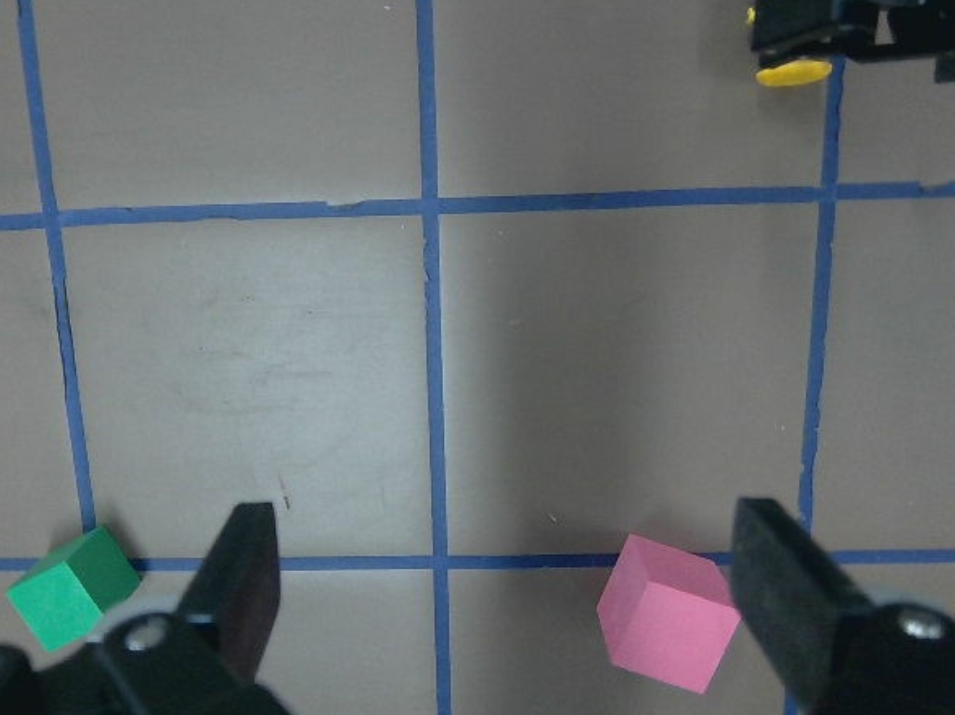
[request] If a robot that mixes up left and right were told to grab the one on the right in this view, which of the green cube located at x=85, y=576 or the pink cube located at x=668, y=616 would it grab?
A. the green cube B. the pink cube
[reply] A
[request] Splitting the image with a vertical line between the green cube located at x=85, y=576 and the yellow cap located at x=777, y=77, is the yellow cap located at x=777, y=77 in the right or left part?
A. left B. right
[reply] B
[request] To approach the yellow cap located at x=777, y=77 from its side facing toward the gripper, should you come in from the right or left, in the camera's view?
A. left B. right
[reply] A
